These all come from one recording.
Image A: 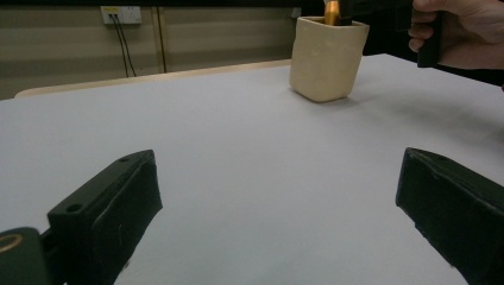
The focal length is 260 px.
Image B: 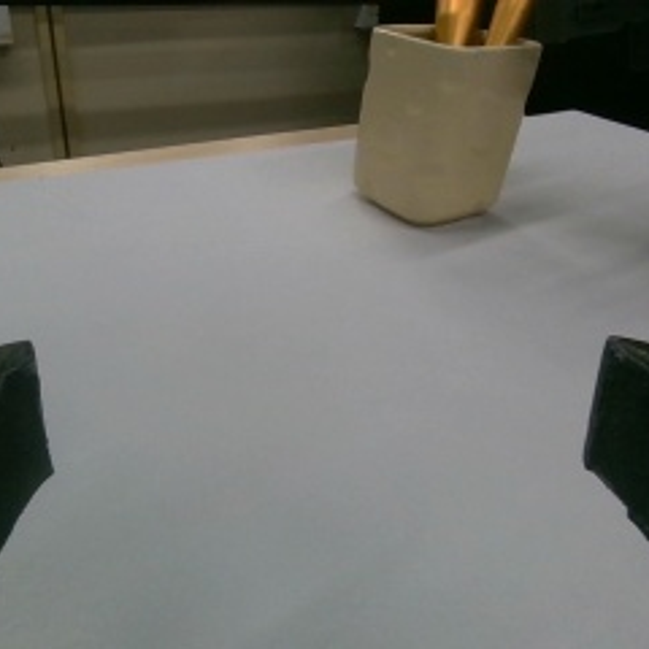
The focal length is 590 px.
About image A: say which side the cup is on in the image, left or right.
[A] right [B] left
A
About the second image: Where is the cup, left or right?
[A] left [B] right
B
